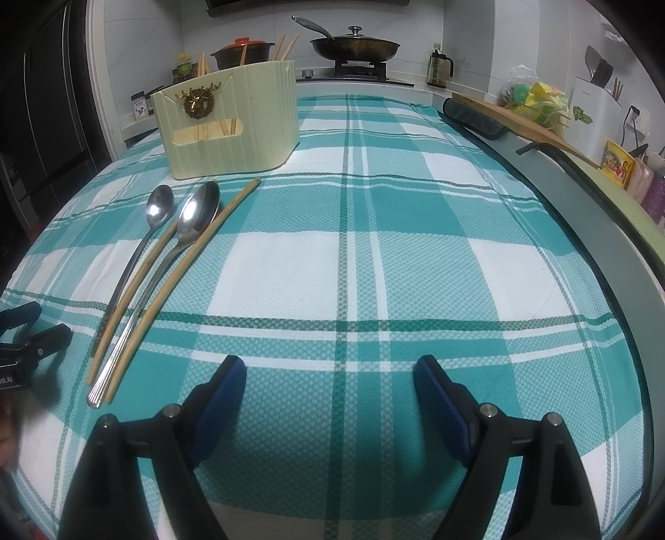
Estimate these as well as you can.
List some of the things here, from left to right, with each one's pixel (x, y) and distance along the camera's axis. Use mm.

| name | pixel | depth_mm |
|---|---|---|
| wooden chopstick | [129, 292] | 142 |
| metal spoon | [160, 205] | 194 |
| metal spoon | [199, 209] | 179 |
| cream utensil holder box | [252, 125] | 210 |
| gas stove | [375, 72] | 636 |

